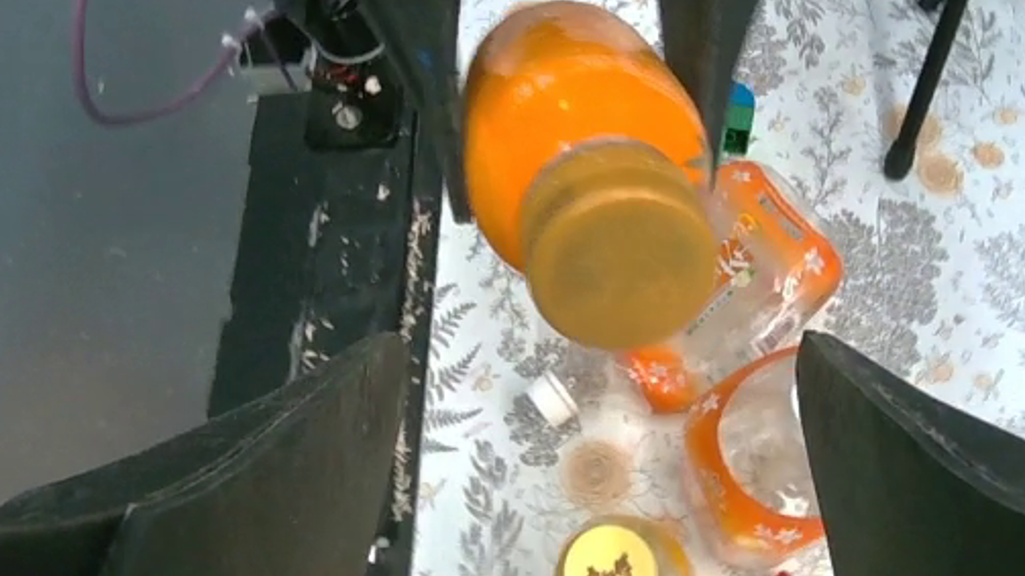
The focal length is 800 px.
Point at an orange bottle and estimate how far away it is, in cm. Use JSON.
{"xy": [587, 161], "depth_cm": 16.2}
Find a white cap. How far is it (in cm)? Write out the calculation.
Location: (551, 395)
Opposite edges: (537, 379), (568, 419)
Apparent size = √((568 - 537)² + (419 - 379)²) = 51 px
Real size ≈ 2.9 cm
Depth = focal length · real size / apparent size = 800 · 2.9 / 51 = 45.5 cm
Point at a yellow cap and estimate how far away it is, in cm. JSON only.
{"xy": [610, 564], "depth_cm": 25.5}
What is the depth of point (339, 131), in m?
0.60
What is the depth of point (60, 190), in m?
0.60
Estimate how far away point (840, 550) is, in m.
0.12
